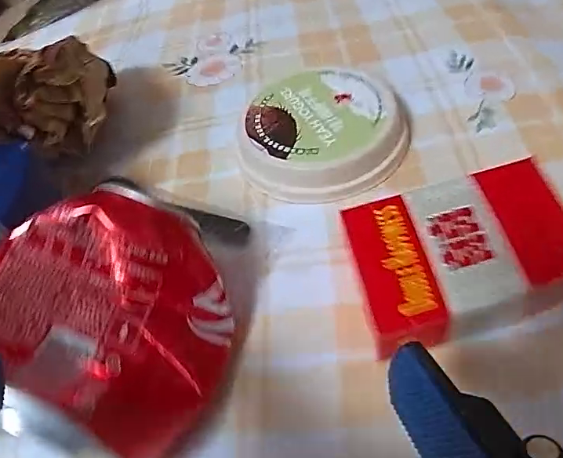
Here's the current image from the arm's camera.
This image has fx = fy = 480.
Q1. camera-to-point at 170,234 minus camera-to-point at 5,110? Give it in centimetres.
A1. -4 cm

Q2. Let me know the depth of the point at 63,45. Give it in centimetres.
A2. 25 cm

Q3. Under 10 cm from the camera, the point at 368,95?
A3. no

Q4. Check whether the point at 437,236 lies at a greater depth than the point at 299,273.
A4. no

